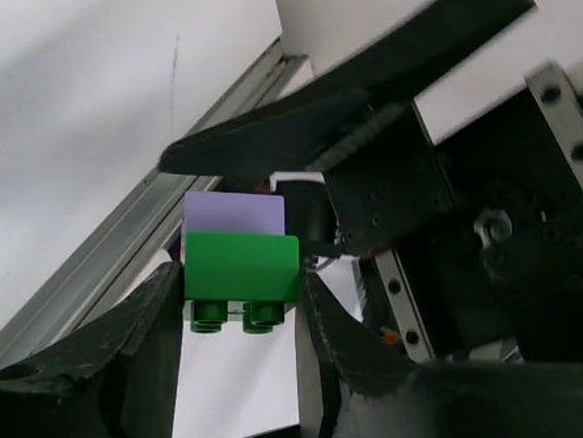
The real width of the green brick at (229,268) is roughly 0.7 inches.
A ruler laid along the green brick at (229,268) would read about 1.2 inches.
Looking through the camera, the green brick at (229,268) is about 5.5 inches away.
